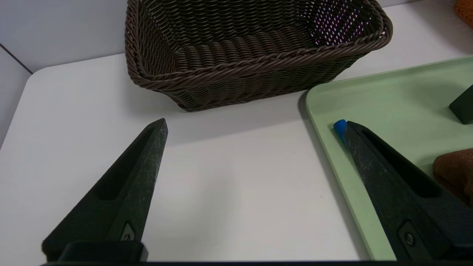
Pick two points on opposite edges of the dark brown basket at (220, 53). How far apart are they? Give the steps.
Physical size ≈ 26.3 cm
Opposite edges: (126, 55), (363, 55)
Size in the image = 363 - 126 = 237 px
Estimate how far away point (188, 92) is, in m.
0.278
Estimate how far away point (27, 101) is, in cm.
37.8
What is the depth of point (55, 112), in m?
0.362
